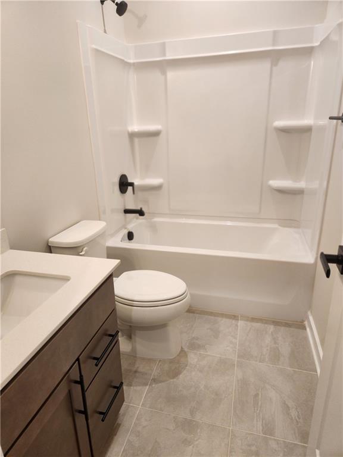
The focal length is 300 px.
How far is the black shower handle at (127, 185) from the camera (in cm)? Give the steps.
Endpoints: (124, 173), (124, 194)
Actual span ≈ 17.8 cm
Span in the image = 194 − 173 = 21 px
Depth = focal length × actual span / span in the image = 300 × 17.8 / 21 = 254.3 cm
